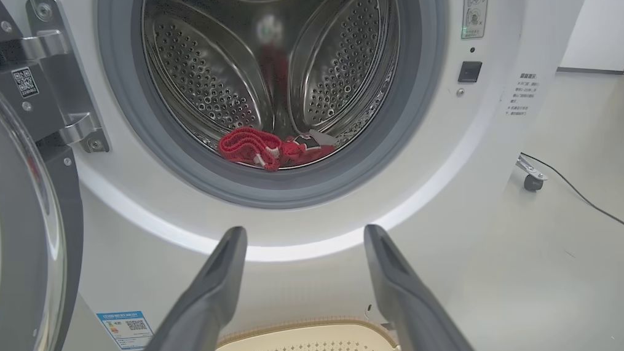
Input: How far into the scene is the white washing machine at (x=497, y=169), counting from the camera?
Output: 0.355 m.
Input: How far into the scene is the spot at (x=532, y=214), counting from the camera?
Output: 0.852 m.
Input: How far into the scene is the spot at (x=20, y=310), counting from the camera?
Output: 0.178 m.
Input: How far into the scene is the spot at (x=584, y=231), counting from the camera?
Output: 0.800 m.
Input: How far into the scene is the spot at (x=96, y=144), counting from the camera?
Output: 0.276 m.
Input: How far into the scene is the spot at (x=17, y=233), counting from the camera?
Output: 0.172 m.
